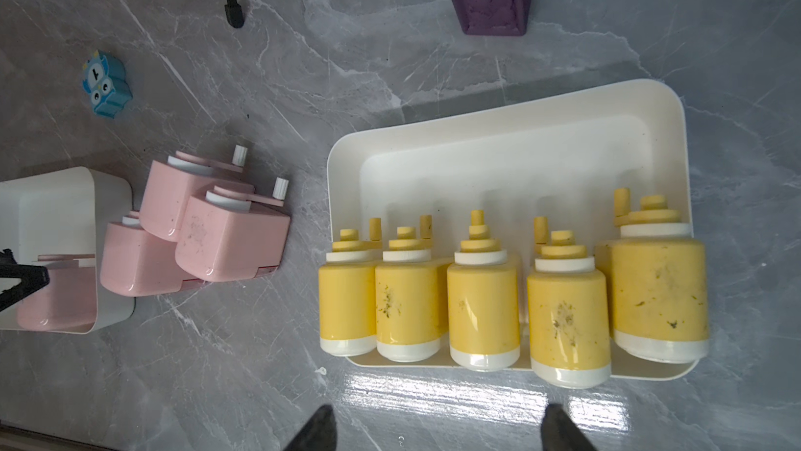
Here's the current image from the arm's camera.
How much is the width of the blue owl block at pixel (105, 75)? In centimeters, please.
5.4 centimeters

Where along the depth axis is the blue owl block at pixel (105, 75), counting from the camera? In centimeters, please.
41.9 centimeters

